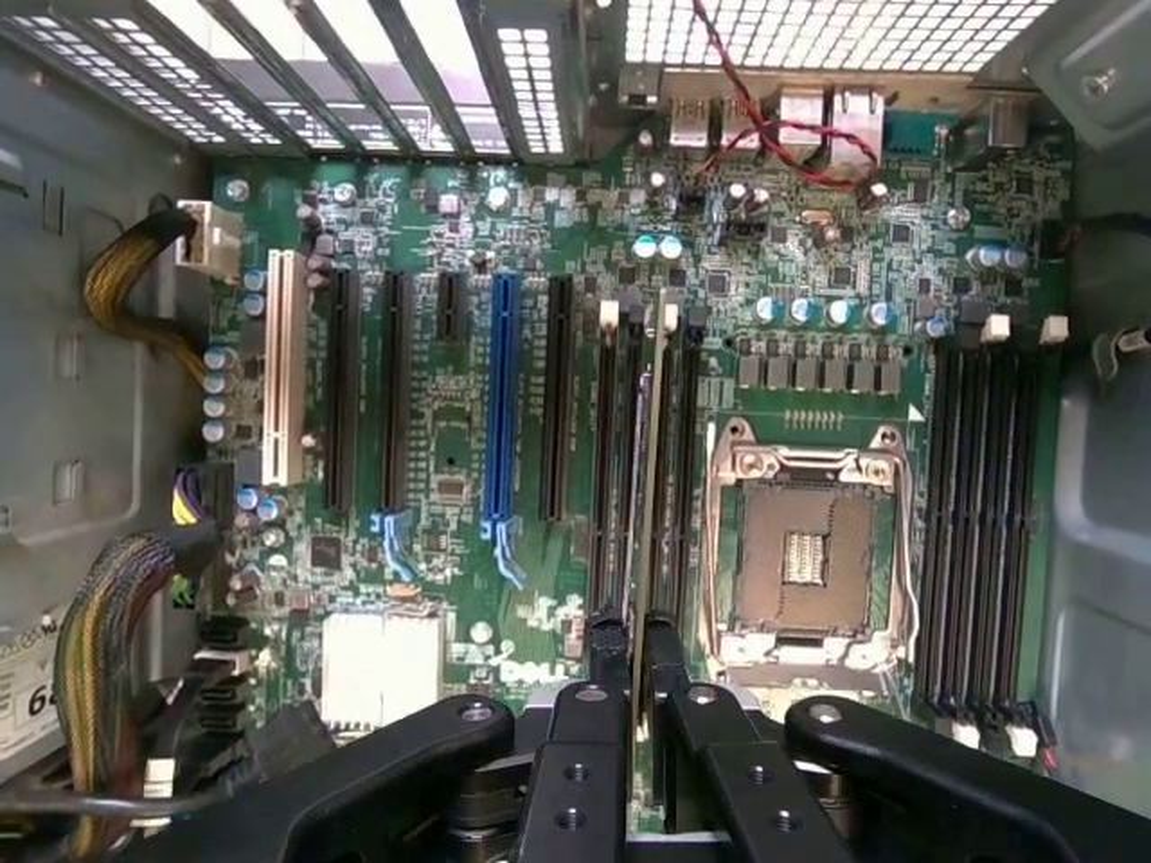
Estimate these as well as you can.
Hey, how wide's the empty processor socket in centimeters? The width of the empty processor socket is 4.8 centimetres.
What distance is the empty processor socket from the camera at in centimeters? Judging by eye, the empty processor socket is 26.4 centimetres from the camera.
